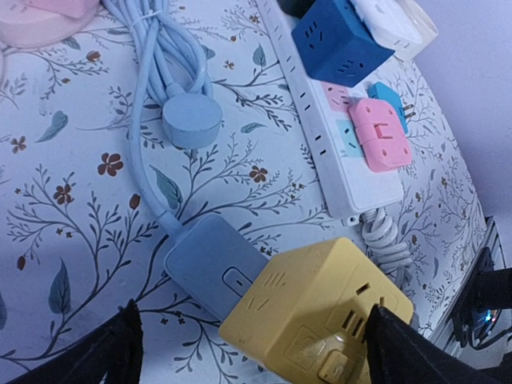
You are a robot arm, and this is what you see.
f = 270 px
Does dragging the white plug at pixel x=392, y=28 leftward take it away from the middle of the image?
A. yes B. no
B
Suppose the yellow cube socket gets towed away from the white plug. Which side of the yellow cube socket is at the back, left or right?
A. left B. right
B
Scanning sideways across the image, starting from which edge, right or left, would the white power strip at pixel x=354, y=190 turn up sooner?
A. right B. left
A
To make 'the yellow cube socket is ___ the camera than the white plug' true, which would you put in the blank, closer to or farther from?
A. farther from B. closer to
B
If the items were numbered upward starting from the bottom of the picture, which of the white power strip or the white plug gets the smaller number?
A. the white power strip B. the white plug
A
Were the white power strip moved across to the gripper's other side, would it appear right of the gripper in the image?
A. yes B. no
B
